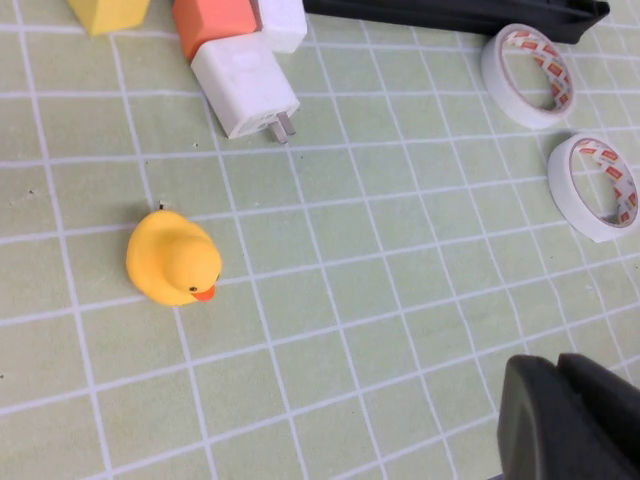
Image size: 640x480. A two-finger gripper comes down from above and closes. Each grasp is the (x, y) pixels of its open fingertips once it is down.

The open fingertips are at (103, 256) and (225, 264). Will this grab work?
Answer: Yes

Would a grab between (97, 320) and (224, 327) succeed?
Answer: No

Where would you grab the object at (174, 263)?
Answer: [[112, 221], [227, 306]]

